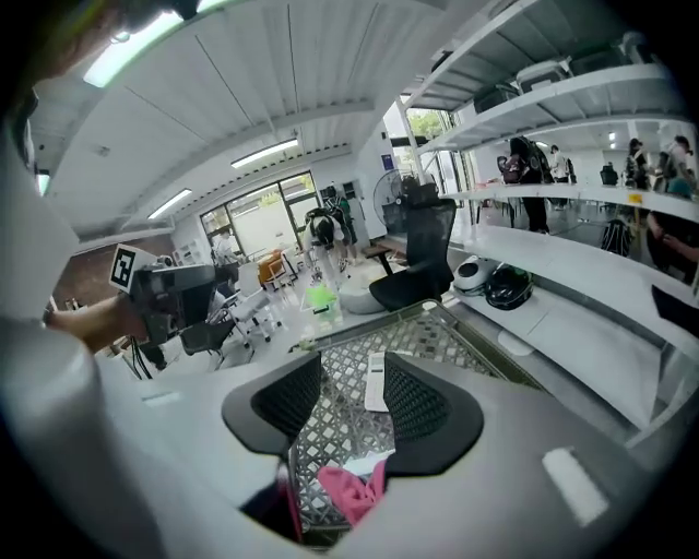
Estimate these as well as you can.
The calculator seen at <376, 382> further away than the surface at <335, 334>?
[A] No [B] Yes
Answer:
A
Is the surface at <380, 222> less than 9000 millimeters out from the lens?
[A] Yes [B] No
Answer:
A
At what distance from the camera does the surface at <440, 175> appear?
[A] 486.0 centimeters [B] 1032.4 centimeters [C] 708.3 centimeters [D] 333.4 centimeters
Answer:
A
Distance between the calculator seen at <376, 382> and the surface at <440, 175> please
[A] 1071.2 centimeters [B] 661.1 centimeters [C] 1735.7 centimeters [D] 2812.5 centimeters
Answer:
B
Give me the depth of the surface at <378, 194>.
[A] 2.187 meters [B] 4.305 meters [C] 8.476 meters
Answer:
B
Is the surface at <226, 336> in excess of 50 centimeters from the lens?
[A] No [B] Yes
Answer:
B
